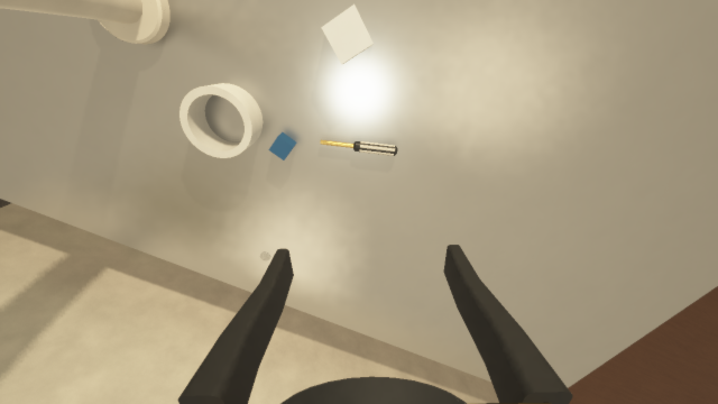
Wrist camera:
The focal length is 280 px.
[request] Could you estimate how far the screwdriver near (366, 147) is from the camera? Roughly is fine.
[reply] 43 cm.
[request] Compute the depth of the block near (348, 35) in camera coordinates. Roughly is fine.
[reply] 34 cm.
[request] Figure out whether pixel (171, 336) or pixel (204, 141) is nearer the camera.
[reply] Pixel (204, 141).
